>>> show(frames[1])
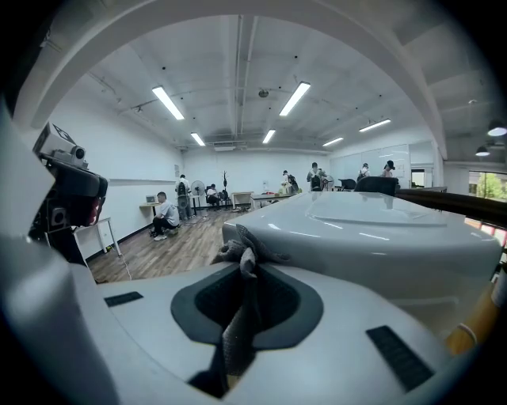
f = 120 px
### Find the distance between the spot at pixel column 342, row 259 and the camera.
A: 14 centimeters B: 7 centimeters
B

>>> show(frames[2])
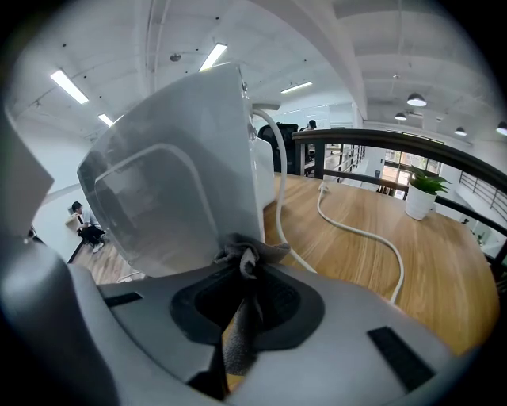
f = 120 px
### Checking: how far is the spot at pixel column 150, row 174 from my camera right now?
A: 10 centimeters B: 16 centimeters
A

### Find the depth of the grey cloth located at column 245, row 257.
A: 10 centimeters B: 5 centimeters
A

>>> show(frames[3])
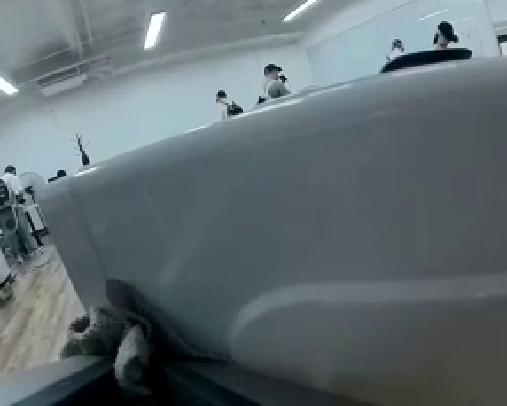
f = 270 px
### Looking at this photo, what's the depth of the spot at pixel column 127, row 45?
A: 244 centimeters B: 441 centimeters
B

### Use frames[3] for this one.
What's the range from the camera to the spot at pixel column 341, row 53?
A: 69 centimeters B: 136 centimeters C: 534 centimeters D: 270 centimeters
C

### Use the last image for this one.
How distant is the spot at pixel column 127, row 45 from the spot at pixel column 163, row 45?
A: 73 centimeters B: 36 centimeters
A

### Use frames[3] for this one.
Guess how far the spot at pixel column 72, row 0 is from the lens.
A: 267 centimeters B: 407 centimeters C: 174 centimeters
A

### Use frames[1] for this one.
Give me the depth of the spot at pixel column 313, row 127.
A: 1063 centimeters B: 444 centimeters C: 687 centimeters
B

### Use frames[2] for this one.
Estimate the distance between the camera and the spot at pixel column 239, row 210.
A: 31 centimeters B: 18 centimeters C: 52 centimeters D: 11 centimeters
D

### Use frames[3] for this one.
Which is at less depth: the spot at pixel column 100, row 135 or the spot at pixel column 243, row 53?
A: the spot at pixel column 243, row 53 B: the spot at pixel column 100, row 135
B

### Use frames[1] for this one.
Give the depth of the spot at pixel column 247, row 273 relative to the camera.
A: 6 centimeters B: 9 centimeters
B

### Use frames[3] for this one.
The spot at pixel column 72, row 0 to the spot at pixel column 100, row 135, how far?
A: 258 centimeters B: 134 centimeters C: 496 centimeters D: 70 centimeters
A

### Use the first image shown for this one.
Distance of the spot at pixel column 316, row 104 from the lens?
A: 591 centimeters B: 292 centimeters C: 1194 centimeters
B

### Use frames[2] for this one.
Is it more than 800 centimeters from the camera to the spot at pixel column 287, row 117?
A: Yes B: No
B

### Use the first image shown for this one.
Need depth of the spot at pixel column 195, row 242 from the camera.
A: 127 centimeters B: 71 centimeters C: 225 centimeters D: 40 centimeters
C

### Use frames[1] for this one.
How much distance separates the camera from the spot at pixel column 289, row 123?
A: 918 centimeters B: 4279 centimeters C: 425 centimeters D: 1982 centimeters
C

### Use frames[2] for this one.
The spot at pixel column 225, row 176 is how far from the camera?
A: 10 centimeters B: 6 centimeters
A

